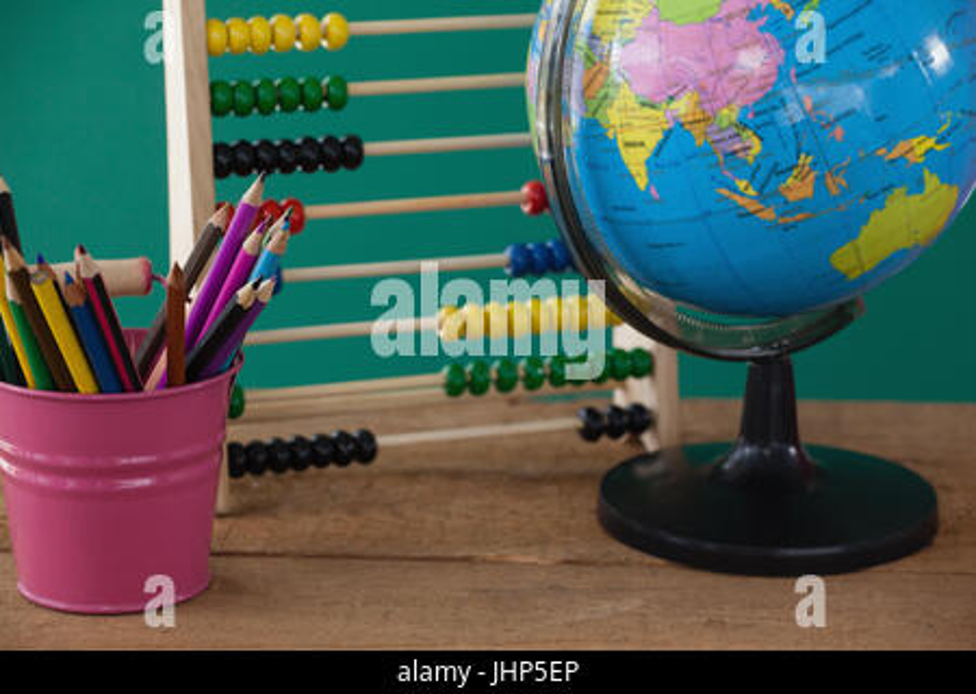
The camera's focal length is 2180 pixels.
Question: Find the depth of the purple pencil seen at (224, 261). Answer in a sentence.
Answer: The z-distance from the camera to the purple pencil seen at (224, 261) is 34.5in.

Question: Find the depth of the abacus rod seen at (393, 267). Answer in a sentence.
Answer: The z-distance from the camera to the abacus rod seen at (393, 267) is 41.8in.

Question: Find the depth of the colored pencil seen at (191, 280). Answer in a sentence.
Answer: The z-distance from the camera to the colored pencil seen at (191, 280) is 35.0in.

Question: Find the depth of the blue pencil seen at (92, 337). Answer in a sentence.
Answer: The z-distance from the camera to the blue pencil seen at (92, 337) is 32.9in.

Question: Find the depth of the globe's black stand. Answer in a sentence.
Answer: The z-distance from the camera to the globe's black stand is 37.5in.

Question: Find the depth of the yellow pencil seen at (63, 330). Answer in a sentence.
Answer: The z-distance from the camera to the yellow pencil seen at (63, 330) is 32.9in.

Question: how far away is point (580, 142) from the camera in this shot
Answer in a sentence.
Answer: The camera sees point (580, 142) at a depth of 35.0in.

